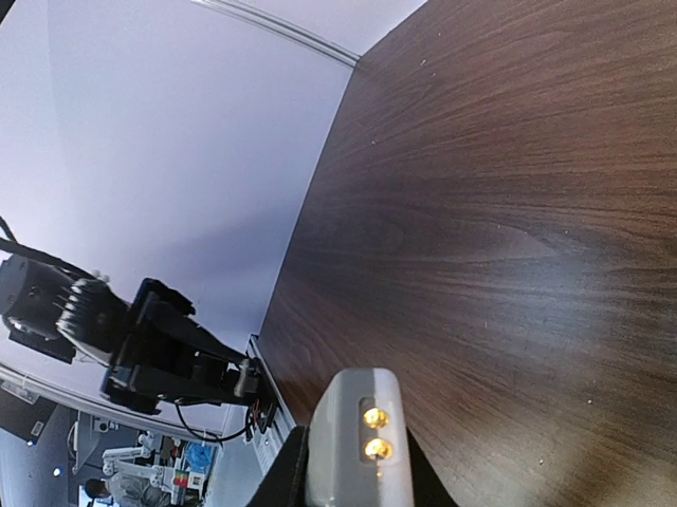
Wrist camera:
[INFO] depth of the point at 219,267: 0.77m.
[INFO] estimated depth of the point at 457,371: 0.23m.
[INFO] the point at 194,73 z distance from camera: 0.71m.
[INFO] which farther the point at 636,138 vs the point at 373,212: The point at 373,212.
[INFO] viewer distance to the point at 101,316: 0.17m.
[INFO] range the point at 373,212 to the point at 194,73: 0.60m.
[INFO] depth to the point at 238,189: 0.77m.
